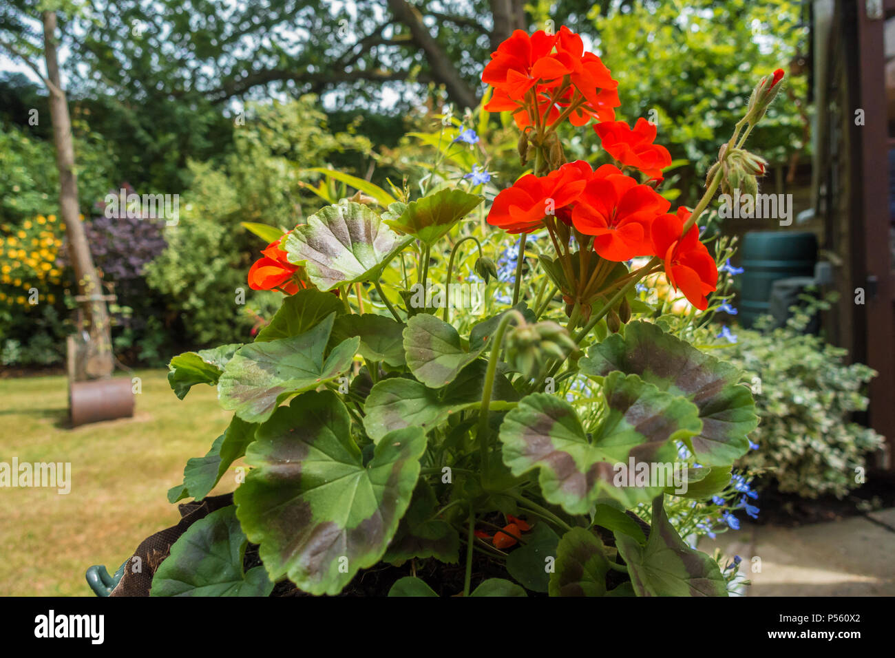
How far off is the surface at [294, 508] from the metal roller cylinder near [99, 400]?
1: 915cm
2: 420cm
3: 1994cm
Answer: 2: 420cm
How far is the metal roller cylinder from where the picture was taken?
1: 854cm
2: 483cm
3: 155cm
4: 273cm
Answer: 2: 483cm
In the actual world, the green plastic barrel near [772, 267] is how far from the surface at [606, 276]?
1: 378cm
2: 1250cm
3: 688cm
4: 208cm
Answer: 1: 378cm
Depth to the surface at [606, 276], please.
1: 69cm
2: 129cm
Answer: 2: 129cm
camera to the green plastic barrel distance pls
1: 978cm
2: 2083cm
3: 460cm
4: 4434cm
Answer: 3: 460cm
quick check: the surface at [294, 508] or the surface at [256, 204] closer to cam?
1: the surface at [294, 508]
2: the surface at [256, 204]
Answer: 1: the surface at [294, 508]
